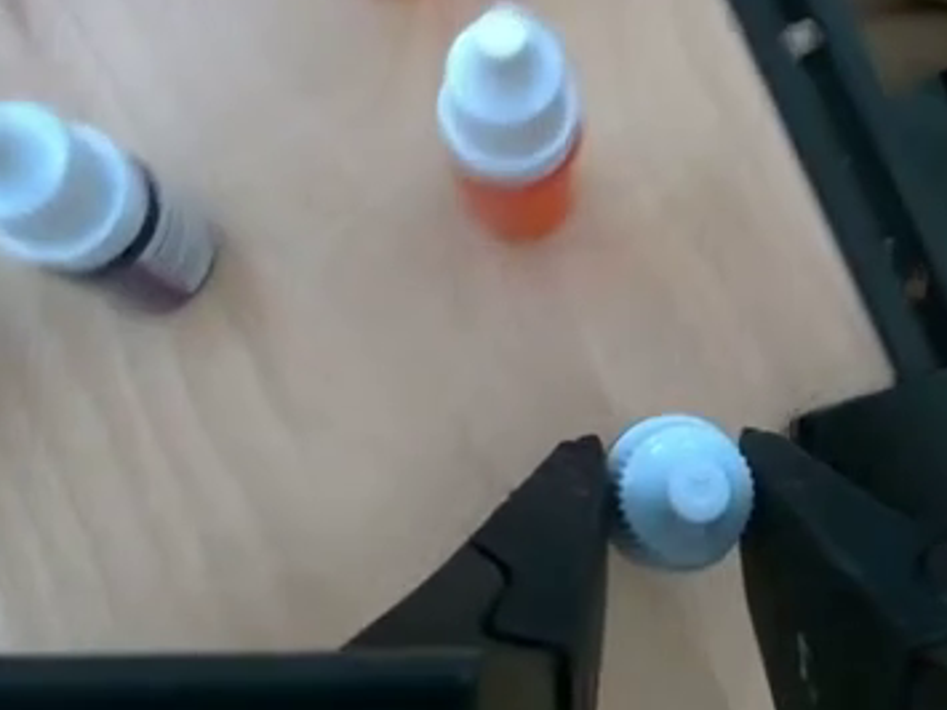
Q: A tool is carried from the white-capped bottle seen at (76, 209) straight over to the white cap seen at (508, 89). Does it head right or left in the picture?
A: right
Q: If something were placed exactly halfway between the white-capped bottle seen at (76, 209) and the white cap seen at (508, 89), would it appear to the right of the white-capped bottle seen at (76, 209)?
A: yes
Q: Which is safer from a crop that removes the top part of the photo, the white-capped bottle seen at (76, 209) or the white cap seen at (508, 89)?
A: the white-capped bottle
